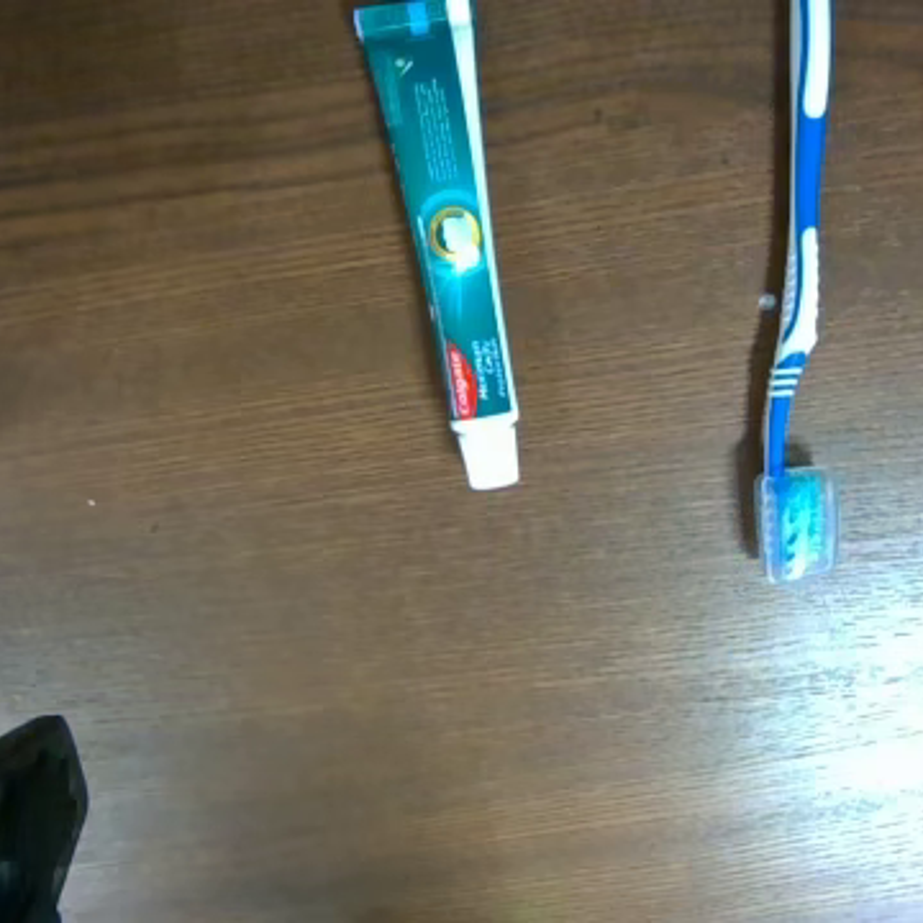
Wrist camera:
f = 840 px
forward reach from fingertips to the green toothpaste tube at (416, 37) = 200 millimetres.
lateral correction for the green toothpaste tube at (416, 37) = Left.
